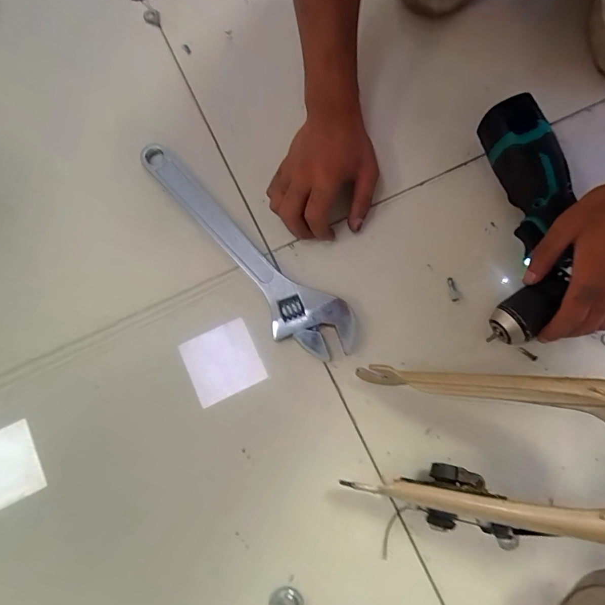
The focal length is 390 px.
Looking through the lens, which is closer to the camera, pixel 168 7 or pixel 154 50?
pixel 168 7

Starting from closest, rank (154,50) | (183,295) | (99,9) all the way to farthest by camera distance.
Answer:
1. (183,295)
2. (99,9)
3. (154,50)

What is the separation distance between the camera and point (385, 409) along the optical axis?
0.356 m

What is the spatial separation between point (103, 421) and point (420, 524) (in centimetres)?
30.3

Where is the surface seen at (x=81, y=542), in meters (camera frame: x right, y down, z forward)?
(-0.190, 0.210, 0.351)

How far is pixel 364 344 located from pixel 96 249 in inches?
12.10

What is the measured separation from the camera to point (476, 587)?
31.0 cm

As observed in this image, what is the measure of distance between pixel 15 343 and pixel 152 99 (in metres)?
0.346

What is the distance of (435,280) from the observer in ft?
1.258

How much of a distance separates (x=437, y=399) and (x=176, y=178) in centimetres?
34.4

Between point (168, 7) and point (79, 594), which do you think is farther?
point (168, 7)

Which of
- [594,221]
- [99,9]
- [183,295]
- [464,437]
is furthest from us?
[99,9]

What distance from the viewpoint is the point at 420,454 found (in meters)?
0.342

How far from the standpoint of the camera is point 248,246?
0.397 m

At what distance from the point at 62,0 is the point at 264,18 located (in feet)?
0.698

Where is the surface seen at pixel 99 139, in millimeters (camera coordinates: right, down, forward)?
(-226, -182, 473)

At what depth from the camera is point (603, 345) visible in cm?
35.6

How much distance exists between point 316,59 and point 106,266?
31.4cm

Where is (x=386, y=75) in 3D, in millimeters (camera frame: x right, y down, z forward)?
(93, -245, 431)

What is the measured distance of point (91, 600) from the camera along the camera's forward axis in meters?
0.349

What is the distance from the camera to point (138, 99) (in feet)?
1.714

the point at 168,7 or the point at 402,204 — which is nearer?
the point at 402,204

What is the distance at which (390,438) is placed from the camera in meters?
0.349
